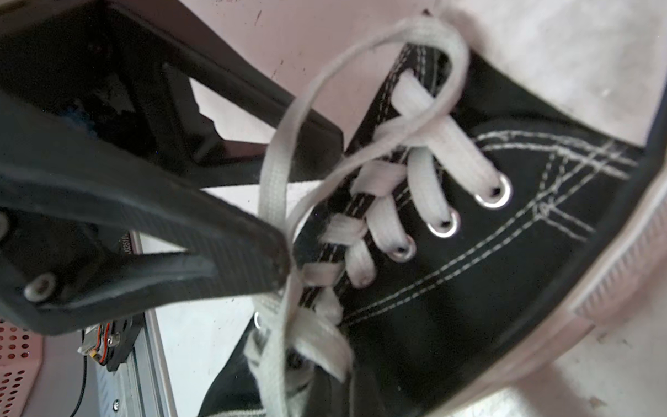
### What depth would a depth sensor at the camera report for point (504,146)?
about 8.8 centimetres

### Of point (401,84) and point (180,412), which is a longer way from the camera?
point (180,412)

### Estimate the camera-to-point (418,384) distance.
about 10.9 centimetres

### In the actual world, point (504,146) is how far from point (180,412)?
about 26.9 centimetres

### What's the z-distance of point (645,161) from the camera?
about 7.3 centimetres

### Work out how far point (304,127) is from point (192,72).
about 3.9 centimetres

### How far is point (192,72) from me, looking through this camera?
about 11.9 centimetres

